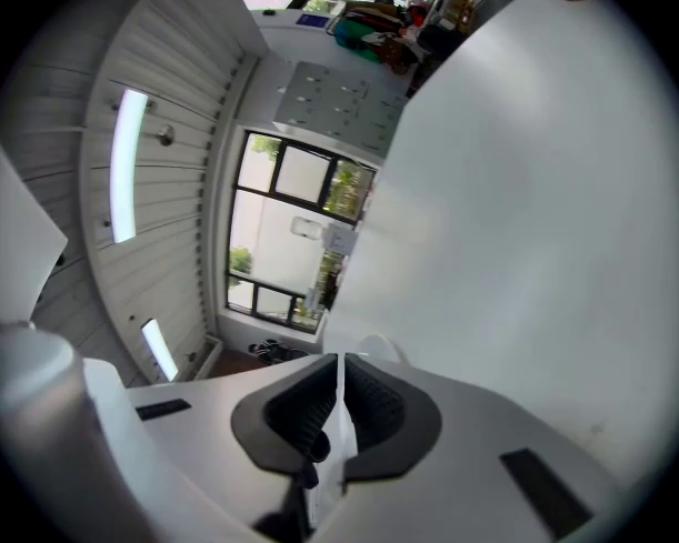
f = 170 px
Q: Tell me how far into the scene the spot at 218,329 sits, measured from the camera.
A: ~3194 mm
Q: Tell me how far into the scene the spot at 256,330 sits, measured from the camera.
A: ~3228 mm
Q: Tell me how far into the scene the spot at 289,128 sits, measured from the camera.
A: ~1671 mm
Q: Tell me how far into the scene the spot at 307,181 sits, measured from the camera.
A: ~2594 mm
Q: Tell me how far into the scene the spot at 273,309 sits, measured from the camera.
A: ~3437 mm
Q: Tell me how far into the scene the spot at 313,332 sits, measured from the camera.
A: ~3624 mm
